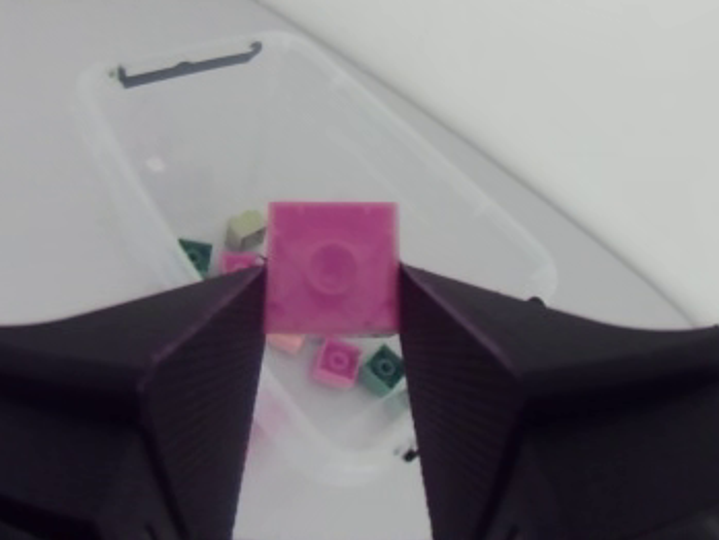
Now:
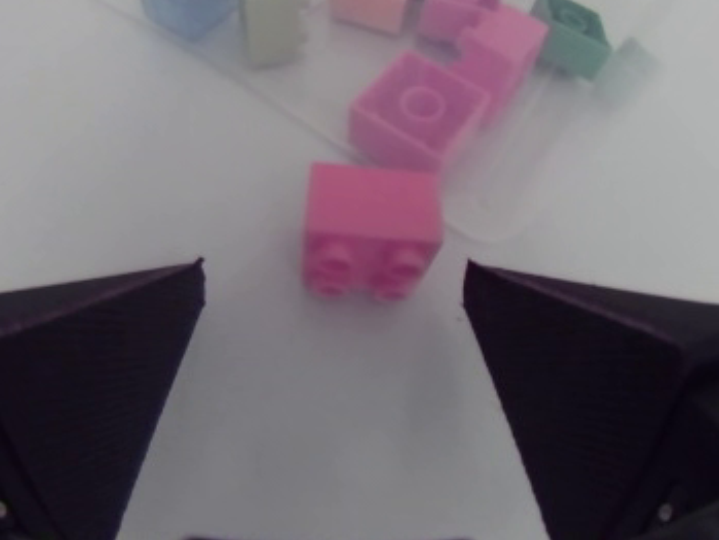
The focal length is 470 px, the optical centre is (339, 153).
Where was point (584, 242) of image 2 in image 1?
[327, 484]
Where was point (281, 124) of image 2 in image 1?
hidden
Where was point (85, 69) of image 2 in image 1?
hidden
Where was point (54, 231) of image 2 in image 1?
hidden
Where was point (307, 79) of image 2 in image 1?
hidden
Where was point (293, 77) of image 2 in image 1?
hidden
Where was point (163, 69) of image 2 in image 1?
hidden
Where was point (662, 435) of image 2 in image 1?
on the gripper
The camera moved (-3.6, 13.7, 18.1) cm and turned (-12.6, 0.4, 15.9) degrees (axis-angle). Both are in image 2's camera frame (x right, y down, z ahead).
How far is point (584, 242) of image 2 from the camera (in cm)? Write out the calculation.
Same point in image 1: (327, 484)
Lens distortion: too large to triangulate
Depth ~ 14.0 cm
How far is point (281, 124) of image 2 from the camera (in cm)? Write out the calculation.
Same point in image 1: hidden, so can't triangulate
Depth ~ 16.0 cm
